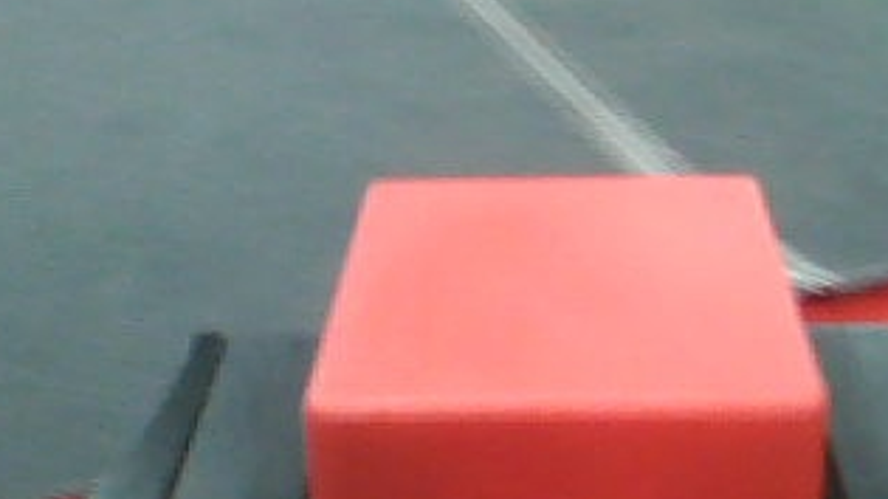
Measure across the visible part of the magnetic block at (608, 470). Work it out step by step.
Actual size ≈ 3.3 cm
Endpoints: (308, 470), (824, 470)
Apparent size = 824 - 308 = 516 px
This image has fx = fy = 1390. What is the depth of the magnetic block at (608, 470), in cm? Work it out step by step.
Distance = focal length × actual size / apparent size = 1390 × 3.3 / 516 = 8.9 cm
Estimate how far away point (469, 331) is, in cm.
9.1
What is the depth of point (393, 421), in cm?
8.4
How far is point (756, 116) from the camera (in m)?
0.76
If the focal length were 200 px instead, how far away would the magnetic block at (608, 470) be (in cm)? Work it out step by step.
Distance = focal length × actual size / apparent size = 200 × 3.3 / 516 = 1.3 cm
